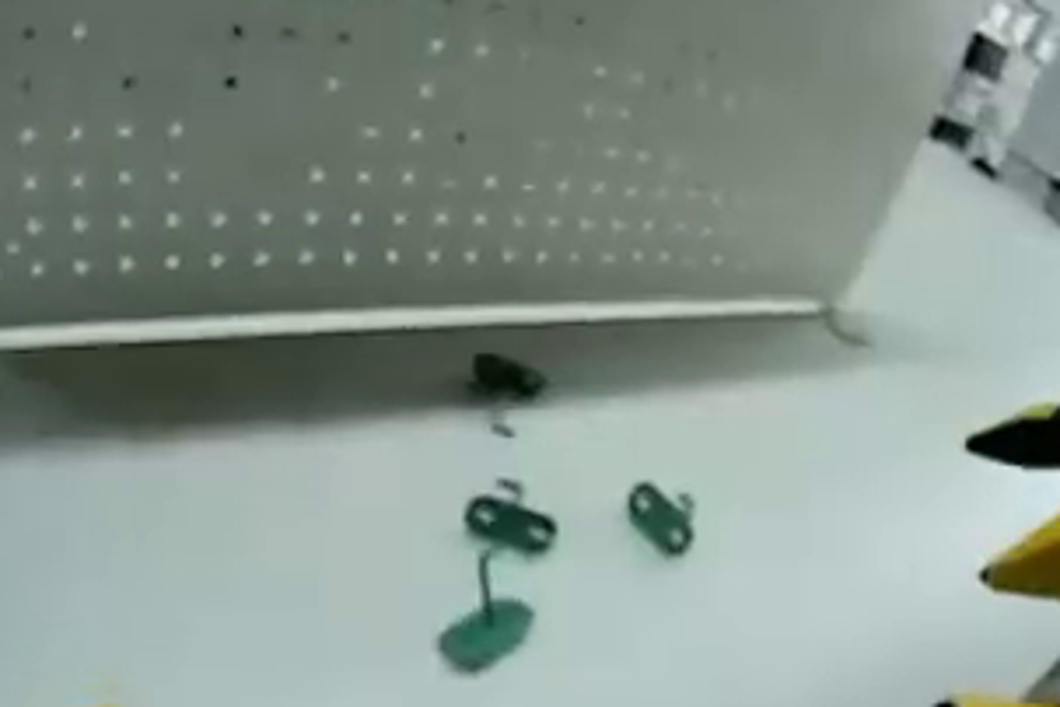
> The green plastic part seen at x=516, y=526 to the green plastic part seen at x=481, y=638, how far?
The direct distance between the green plastic part seen at x=516, y=526 and the green plastic part seen at x=481, y=638 works out to 61 millimeters.
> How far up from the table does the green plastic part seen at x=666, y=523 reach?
The green plastic part seen at x=666, y=523 rises 19 millimeters from the table.
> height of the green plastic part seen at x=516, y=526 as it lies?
In this pose, the height of the green plastic part seen at x=516, y=526 is 17 millimeters.
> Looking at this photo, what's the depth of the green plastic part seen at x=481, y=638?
From the lens, the green plastic part seen at x=481, y=638 is about 302 millimeters away.
